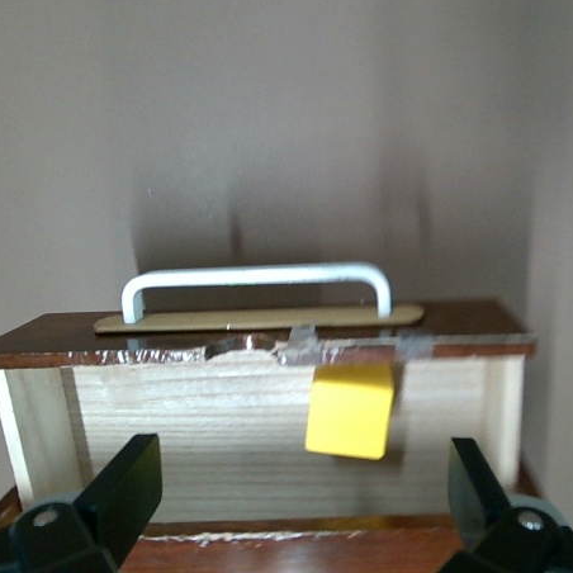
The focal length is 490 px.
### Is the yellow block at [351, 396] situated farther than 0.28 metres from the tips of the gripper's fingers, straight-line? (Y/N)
N.

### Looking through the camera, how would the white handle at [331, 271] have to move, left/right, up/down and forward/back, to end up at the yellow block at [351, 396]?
0.012 metres to the right, then 0.077 metres down, then 0.007 metres forward.

